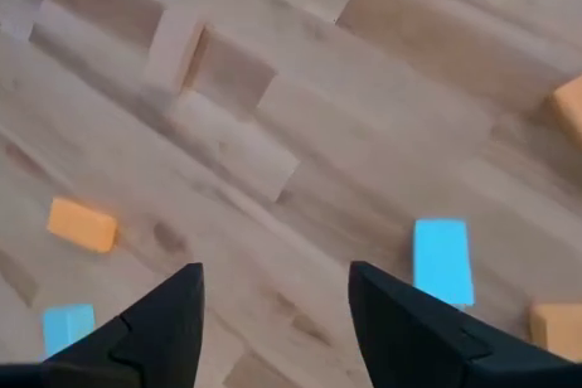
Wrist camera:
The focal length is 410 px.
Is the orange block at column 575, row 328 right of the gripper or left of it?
right

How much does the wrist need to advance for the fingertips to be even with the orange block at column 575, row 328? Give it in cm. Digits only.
7.6

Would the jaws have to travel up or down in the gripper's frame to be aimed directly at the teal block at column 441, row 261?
down

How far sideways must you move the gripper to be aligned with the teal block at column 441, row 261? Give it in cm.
right: 10.2

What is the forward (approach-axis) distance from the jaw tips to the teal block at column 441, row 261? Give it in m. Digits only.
0.109

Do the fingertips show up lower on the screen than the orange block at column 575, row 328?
no

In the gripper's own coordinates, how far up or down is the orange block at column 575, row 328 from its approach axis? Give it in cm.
down: 7.4

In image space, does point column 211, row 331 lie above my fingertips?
no

